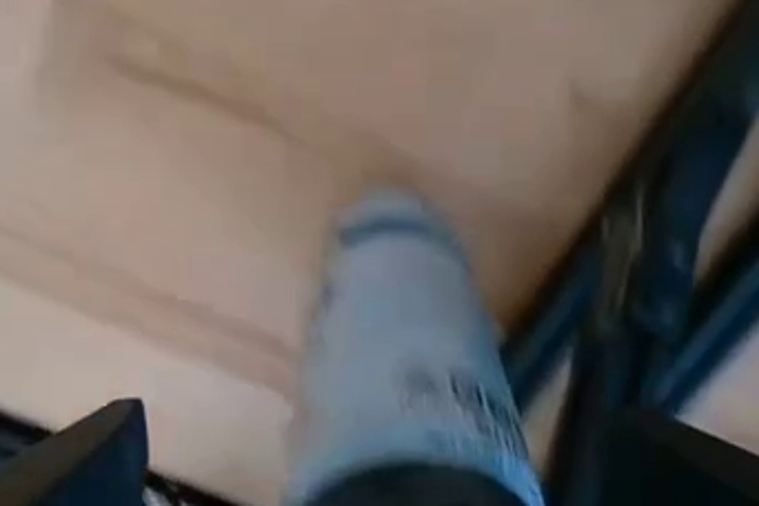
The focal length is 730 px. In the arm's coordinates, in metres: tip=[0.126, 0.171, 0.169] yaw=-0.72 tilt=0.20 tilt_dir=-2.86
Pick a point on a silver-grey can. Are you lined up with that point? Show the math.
Silver-grey can: pixel (409, 431)
Going straight down, the gripper lands at: (401, 114)
Offset right in the picture ~ 0.004 m
Offset up in the picture ~ -0.023 m
Picture right, in the arm's axes = (cos(yaw), sin(yaw)) = (cos(-0.72), sin(-0.72)) = (0.752, -0.659)
Picture up, in the arm's axes = (-sin(yaw), cos(yaw)) = (0.659, 0.752)
Move = offset right * picture right + offset up * picture up = 0.004 * (0.752, -0.659) + (-0.023) * (0.659, 0.752) = (-0.012, -0.020) m
Goal = tip + move = (0.126, 0.171) + (-0.012, -0.020) = (0.114, 0.151) m
Distance to move = sqrt((-0.012)**2 + (-0.020)**2) = 0.023 m
Lined up (within 0.02 m)? 0.023 >= 0.02, so no
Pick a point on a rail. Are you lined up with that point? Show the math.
Rail: pixel (675, 265)
Going straight down, the gripper lands at: (401, 114)
Offset right in the picture ~ 0.092 m
Offset up in the picture ~ -0.035 m
Picture right, in the arm's axes = (cos(yaw), sin(yaw)) = (cos(-0.72), sin(-0.72)) = (0.752, -0.659)
Picture up, in the arm's axes = (-sin(yaw), cos(yaw)) = (0.659, 0.752)
Move = offset right * picture right + offset up * picture up = 0.092 * (0.752, -0.659) + (-0.035) * (0.659, 0.752) = (0.046, -0.087) m
Goal = tip + move = (0.126, 0.171) + (0.046, -0.087) = (0.172, 0.084) m
Distance to move = sqrt(0.046**2 + (-0.087)**2) = 0.098 m
Lined up (within 0.02 m)? 0.098 >= 0.02, so no
